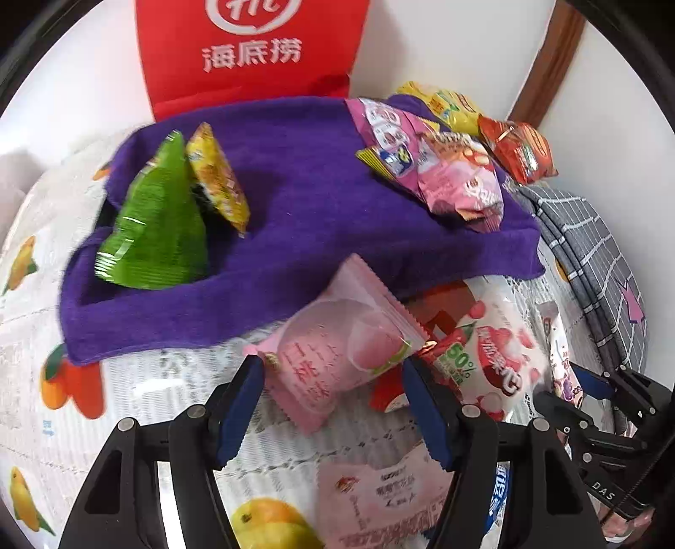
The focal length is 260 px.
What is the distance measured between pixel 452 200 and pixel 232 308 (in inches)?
5.48

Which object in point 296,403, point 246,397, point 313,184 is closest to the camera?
point 246,397

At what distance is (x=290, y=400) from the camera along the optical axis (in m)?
0.114

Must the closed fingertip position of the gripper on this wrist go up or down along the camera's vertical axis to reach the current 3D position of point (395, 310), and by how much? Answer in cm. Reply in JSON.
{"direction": "up", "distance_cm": 2.7}

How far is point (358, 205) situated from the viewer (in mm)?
187

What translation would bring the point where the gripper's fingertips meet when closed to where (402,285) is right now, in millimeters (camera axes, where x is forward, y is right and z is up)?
(12, 39, 40)

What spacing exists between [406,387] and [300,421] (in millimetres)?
53

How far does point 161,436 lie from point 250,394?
0.040 metres

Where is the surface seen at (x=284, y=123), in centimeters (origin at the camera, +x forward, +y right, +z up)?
(21.8, -5.0, 17.2)

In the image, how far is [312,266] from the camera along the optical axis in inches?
4.59

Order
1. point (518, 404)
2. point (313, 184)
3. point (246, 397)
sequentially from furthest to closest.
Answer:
point (313, 184) → point (518, 404) → point (246, 397)

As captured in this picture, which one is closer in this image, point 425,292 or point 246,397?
point 246,397

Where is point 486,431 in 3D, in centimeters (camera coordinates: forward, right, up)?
(6.0, 4.6, -4.1)

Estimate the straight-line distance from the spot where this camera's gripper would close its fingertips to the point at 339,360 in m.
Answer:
0.020

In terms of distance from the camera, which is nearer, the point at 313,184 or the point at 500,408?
the point at 500,408

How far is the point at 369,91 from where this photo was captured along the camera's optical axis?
32.7 cm

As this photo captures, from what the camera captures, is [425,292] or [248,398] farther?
[425,292]

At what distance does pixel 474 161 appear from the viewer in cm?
13.8

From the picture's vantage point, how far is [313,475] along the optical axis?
0.106 metres

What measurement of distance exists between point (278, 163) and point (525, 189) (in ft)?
0.919

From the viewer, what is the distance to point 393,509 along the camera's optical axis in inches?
3.27

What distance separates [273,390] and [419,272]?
10.0cm

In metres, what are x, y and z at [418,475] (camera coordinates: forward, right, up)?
(0.094, 0.039, -0.084)

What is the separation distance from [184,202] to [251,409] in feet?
0.341

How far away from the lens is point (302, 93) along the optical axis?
21.7 centimetres

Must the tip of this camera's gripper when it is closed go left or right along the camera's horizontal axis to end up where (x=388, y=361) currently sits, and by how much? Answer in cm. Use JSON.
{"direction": "right", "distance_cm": 2.5}

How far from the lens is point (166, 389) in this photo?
11.1 cm
